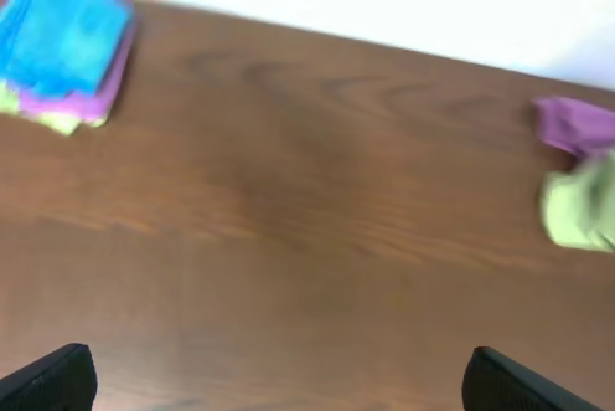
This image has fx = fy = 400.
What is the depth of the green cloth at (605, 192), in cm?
60.0
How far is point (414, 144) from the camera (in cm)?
59.9
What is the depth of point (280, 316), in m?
0.483
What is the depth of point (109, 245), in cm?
46.5
